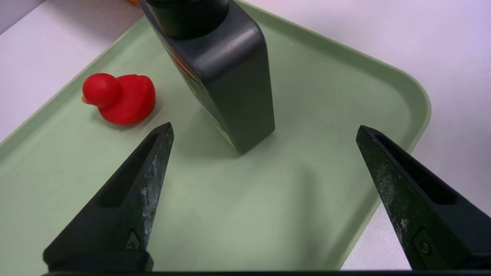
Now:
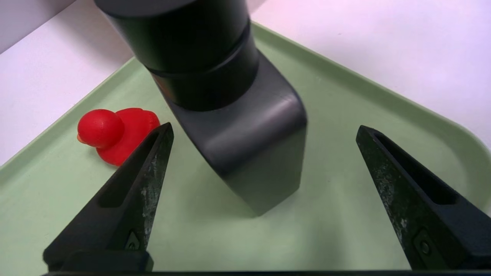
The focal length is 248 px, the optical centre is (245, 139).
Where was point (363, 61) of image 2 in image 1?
[330, 26]
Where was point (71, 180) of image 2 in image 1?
[77, 141]
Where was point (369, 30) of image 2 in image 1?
[336, 0]
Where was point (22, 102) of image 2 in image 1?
[23, 78]
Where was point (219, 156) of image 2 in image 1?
[205, 72]
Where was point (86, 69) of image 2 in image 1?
[82, 46]
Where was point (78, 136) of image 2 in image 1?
[83, 97]
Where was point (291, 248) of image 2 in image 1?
[271, 179]
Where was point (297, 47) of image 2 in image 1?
[272, 16]
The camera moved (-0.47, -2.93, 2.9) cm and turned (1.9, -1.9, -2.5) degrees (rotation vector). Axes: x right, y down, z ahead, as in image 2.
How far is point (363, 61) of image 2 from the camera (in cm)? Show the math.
In image 1: (330, 26)
Lens distortion: small
With the camera's turn undone = (330, 26) rotated by (-1.9, 1.9, 2.5) degrees = (343, 38)
Parallax in y = 38 - 61 = -23 px
Pixels from centre = 38 - 139 = -101 px
Depth = (focal length × move down - pixels from centre × move ahead) / parallax = (248 × (-2.93) - (-101) × 2.9) / (-23) = (-726.64 - (-292.9)) / (-23) = -433.74 / (-23) = 18.9 cm
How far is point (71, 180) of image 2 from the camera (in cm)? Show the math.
In image 1: (77, 141)
Lens distortion: small
With the camera's turn undone = (77, 141) rotated by (-1.9, 1.9, 2.5) degrees = (89, 142)
Parallax in y = 142 - 180 = -38 px
Pixels from centre = 142 - 139 = 3 px
Depth = (focal length × move down - pixels from centre × move ahead) / parallax = (248 × (-2.93) - 3 × 2.9) / (-38) = (-726.64 - 8.7) / (-38) = -735.34 / (-38) = 19.4 cm
